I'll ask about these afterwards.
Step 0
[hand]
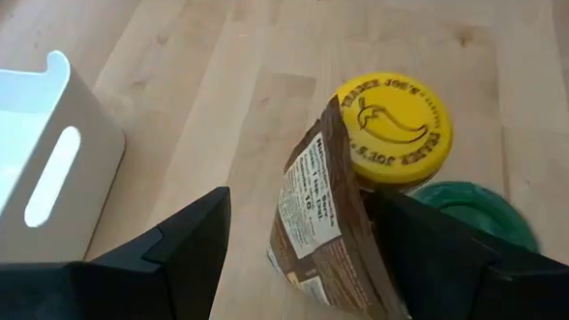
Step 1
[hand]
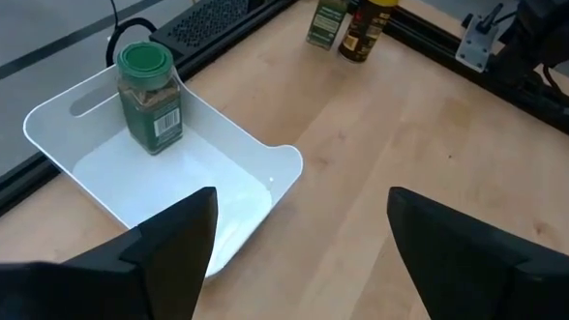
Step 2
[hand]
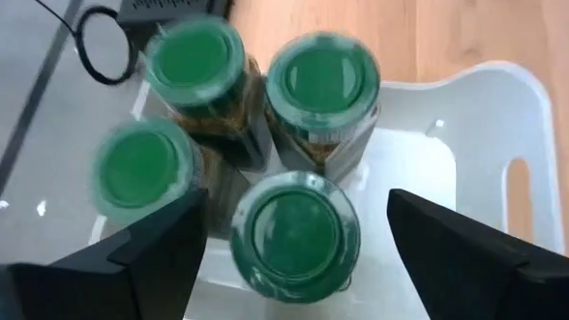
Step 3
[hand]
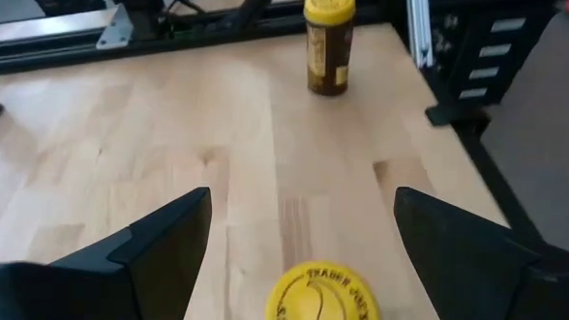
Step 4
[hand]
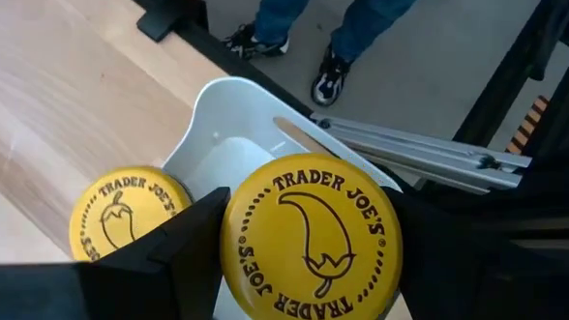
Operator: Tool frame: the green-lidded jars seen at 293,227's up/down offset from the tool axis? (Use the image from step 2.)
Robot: 0.003 metres down
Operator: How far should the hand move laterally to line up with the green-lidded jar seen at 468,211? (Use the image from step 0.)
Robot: 0.055 metres to the right
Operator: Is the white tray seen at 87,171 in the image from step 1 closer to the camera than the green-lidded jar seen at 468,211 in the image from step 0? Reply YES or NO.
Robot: NO
